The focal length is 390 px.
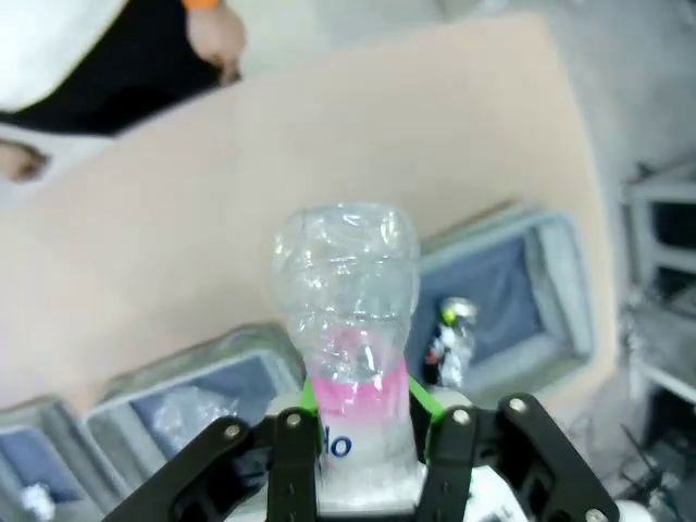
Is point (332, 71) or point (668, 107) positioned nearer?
point (332, 71)

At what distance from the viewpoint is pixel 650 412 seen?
1.689m

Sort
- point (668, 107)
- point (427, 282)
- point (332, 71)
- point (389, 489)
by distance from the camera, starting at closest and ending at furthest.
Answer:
1. point (389, 489)
2. point (332, 71)
3. point (427, 282)
4. point (668, 107)

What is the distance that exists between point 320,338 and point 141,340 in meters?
0.452

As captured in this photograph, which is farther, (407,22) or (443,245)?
(407,22)

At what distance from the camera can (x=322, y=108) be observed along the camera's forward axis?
0.448 m

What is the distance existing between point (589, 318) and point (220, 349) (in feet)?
1.518

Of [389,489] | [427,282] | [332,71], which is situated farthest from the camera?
[427,282]

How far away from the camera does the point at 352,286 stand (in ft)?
0.366

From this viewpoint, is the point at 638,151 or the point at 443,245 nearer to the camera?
the point at 443,245

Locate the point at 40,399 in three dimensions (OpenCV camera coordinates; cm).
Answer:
(-47.1, 20.3, 46.7)

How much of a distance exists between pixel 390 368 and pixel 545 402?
0.570m

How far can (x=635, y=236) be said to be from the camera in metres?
1.397

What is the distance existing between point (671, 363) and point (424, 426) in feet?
7.951

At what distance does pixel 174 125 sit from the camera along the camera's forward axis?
433mm

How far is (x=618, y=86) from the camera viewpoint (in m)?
1.340

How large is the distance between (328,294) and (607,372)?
0.663 m

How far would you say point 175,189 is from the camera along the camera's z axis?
44.7 cm

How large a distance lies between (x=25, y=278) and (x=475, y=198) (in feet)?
2.075

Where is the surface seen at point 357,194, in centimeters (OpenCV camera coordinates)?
(1.6, -9.0, 47.0)

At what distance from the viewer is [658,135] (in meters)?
1.404

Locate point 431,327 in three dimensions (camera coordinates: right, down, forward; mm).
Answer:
(112, 75, 502)

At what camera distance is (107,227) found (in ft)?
1.458
